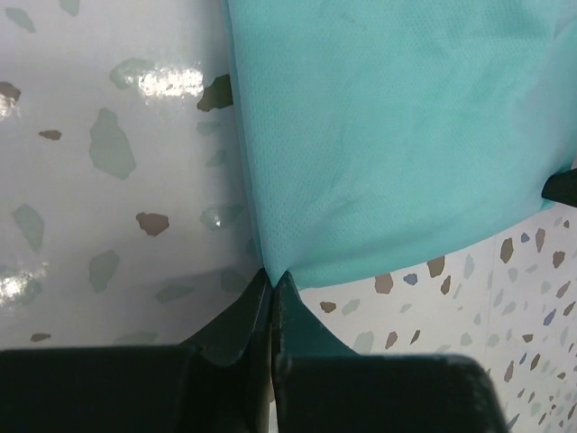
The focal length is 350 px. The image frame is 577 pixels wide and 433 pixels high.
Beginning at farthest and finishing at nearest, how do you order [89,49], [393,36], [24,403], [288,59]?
[393,36]
[288,59]
[89,49]
[24,403]

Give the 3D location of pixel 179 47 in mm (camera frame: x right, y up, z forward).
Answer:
(-38, 57, 115)

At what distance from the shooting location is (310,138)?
0.475 feet

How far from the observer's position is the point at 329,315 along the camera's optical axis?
0.577 feet

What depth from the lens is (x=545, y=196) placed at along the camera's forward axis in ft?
0.766

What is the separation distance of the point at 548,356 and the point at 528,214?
0.172 m

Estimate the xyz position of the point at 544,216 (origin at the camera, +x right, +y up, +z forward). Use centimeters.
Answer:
(18.1, 0.2, 25.2)

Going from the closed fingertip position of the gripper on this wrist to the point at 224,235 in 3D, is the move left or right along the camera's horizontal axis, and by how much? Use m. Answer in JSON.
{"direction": "left", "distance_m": 0.020}

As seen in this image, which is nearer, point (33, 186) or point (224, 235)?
point (33, 186)

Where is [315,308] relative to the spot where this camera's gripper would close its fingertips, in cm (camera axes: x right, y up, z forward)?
(1.9, -1.9, 2.2)

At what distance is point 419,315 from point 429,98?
0.124 m

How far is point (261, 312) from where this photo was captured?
0.318ft

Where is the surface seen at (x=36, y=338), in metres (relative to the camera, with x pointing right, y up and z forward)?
(-0.086, -0.040, 0.116)

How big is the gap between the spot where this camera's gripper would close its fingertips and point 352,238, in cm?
4.0

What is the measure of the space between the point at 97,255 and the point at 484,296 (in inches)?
9.28

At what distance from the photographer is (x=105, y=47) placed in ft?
0.345

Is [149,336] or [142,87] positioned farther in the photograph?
[149,336]

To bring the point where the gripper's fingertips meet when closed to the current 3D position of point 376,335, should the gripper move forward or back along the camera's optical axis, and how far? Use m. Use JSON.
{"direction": "forward", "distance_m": 0.048}

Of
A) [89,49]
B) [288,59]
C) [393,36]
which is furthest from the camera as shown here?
[393,36]

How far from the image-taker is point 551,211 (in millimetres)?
256

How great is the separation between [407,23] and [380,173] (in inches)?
2.61

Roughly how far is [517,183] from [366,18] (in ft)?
0.473

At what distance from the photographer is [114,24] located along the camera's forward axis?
10.5 centimetres

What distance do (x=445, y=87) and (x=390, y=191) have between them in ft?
0.200

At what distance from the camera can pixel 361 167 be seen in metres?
0.160

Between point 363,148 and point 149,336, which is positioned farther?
point 363,148

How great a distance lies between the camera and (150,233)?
4.92 inches
